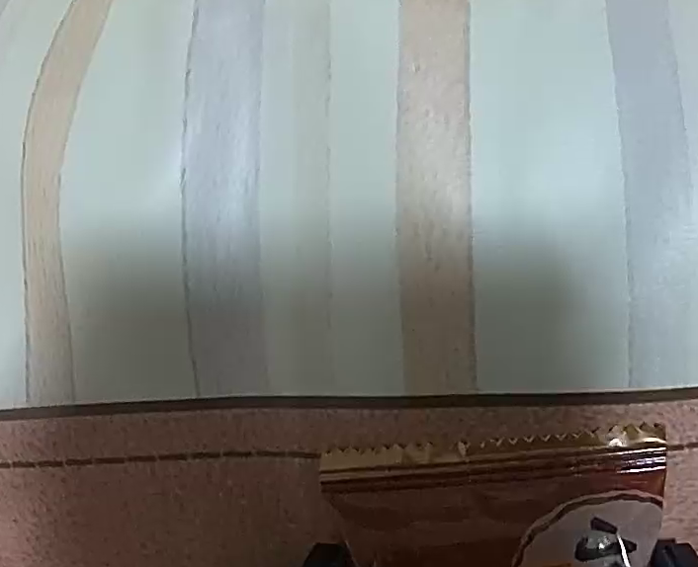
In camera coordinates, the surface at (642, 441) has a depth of 9.1 cm.
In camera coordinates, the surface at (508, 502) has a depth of 9.3 cm.
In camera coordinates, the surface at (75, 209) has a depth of 13.5 cm.
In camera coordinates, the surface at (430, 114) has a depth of 12.0 cm.
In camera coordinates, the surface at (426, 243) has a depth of 11.6 cm.
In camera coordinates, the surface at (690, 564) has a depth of 8.2 cm.
